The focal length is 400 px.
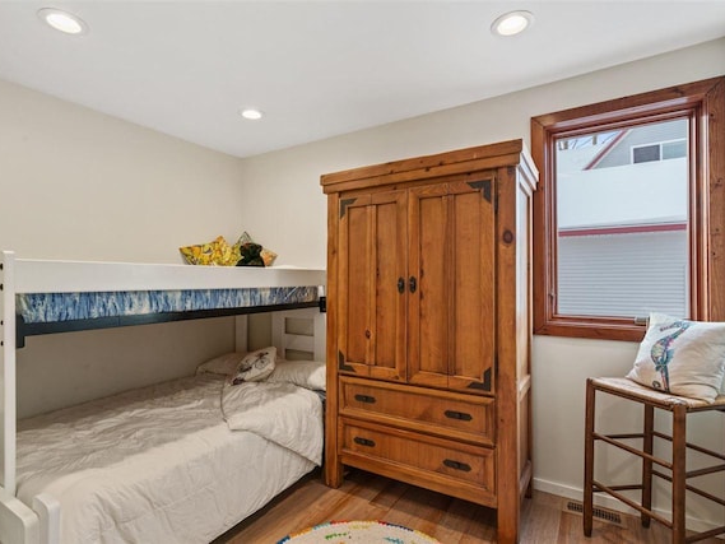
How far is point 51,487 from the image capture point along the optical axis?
52.8 inches

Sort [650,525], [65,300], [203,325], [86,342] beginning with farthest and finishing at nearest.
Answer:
[203,325] → [86,342] → [650,525] → [65,300]

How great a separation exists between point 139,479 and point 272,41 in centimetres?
196

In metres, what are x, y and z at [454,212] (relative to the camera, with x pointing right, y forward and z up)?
(0.45, 1.97, 0.29)

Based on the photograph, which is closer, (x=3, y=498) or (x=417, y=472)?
(x=3, y=498)

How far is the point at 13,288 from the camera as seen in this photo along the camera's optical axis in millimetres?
1284

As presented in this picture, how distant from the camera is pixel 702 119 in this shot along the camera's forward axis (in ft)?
6.56

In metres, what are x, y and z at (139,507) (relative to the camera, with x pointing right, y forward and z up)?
(-0.84, 1.46, -0.88)

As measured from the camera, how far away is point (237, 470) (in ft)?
6.08

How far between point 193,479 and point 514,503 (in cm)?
141

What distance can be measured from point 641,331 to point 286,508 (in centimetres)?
206

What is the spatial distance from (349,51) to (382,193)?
2.32 feet

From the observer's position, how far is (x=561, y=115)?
2253 mm

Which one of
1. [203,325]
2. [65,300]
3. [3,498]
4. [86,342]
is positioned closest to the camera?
[3,498]

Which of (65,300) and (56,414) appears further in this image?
(56,414)

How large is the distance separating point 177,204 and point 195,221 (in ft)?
0.64

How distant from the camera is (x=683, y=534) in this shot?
1584 millimetres

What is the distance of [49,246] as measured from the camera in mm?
2309

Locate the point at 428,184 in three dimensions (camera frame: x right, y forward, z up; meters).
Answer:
(0.33, 2.04, 0.45)

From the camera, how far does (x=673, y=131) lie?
214 cm

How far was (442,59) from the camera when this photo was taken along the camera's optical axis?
202cm

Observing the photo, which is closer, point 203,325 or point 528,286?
point 528,286

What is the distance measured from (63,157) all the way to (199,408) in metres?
1.75
